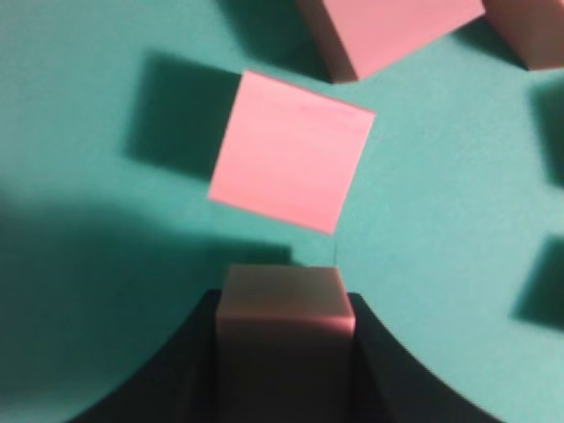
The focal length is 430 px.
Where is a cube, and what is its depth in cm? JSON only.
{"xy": [284, 304], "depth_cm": 9.8}
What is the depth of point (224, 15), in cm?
11.8
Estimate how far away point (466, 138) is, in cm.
13.0
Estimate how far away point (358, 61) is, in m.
0.09
